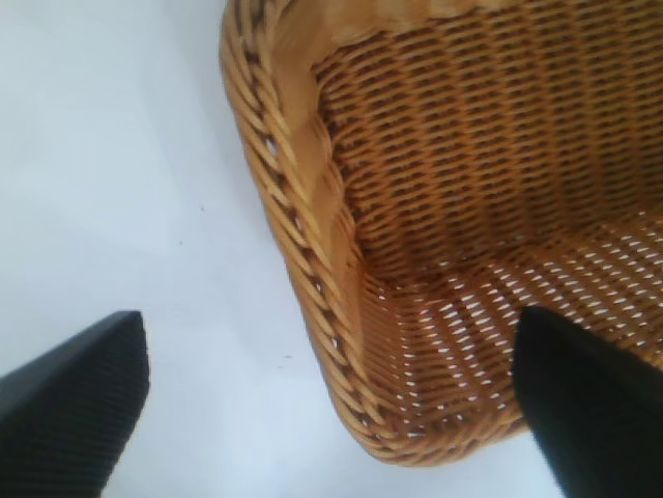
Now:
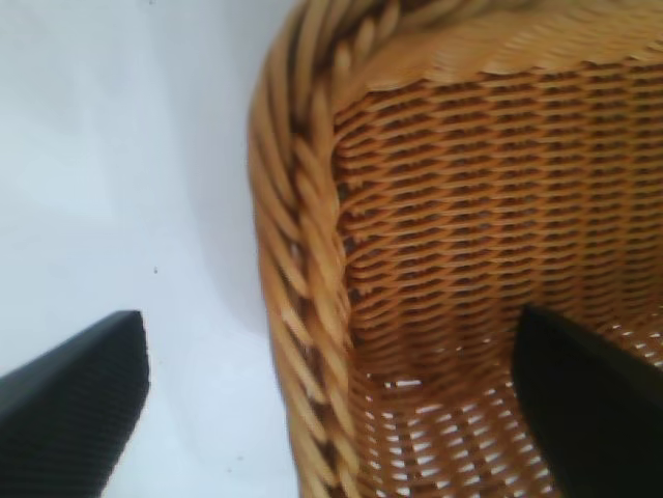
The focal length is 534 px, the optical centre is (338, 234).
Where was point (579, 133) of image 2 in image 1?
[531, 56]
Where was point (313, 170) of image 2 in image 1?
[261, 82]
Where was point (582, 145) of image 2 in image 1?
[536, 67]
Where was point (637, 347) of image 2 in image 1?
[622, 238]
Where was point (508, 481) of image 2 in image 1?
[498, 344]
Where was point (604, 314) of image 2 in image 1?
[590, 214]
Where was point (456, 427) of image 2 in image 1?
[455, 313]
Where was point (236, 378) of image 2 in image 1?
[277, 289]
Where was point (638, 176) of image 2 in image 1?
[596, 87]
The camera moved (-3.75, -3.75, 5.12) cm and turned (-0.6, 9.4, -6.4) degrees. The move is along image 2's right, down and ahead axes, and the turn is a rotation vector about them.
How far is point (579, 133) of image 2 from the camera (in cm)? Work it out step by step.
Same point in image 1: (531, 56)
Lens distortion: small
With the camera's turn undone = (531, 56) rotated by (0.6, -9.4, 6.4) degrees = (455, 75)
Shift in x = 455 - 579 = -124 px
Pixels from centre = 455 - 338 = 117 px
Depth = (focal length * move right - pixels from centre * move ahead) / shift = (534 * (-3.75) - 117 * 5.12) / (-124) = (-2002.5 - 599.04) / (-124) = -2601.54 / (-124) = 21.0 cm
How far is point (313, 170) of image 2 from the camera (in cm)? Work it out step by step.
Same point in image 1: (261, 82)
Lens distortion: small
With the camera's turn undone = (261, 82) rotated by (0.6, -9.4, 6.4) degrees = (187, 57)
Shift in x = 187 - 313 = -126 px
Pixels from centre = 187 - 338 = -151 px
Depth = (focal length * move right - pixels from centre * move ahead) / shift = (534 * (-3.75) - (-151) * 5.12) / (-126) = (-2002.5 - (-773.12)) / (-126) = -1229.38 / (-126) = 9.8 cm
